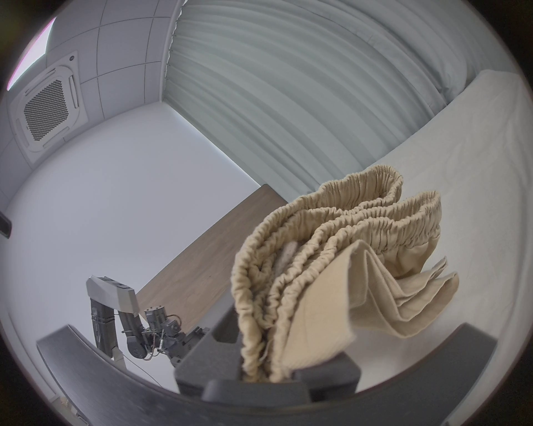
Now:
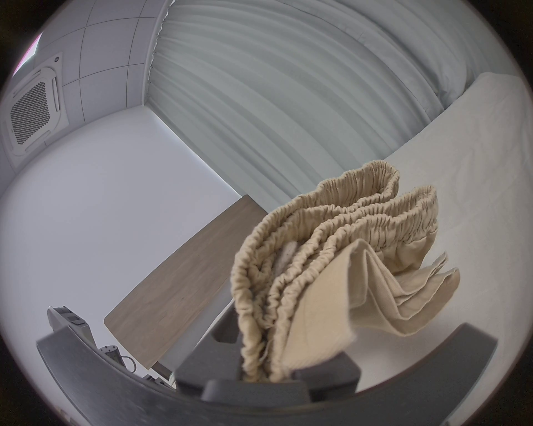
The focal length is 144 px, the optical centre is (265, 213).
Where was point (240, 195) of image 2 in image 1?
[259, 185]
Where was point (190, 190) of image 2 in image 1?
[213, 179]
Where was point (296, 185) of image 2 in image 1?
[313, 175]
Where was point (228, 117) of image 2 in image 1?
[249, 111]
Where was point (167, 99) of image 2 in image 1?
[186, 95]
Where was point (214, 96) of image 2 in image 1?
[235, 92]
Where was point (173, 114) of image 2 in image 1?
[193, 109]
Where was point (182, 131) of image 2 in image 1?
[203, 125]
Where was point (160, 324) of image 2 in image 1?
[187, 301]
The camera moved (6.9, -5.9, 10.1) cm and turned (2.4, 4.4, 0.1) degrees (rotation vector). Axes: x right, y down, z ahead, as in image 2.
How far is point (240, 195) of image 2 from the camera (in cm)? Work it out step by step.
Match in image 1: (259, 185)
Lens distortion: small
Corrected for the turn = (259, 185) rotated by (-2.4, -4.4, -0.1) degrees = (248, 191)
Shift in x = 248 - 240 = 8 px, too small to triangulate
Depth: about 141.3 cm
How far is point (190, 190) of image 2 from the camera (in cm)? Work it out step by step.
Match in image 1: (213, 179)
Lens distortion: too large to triangulate
Depth: about 119.6 cm
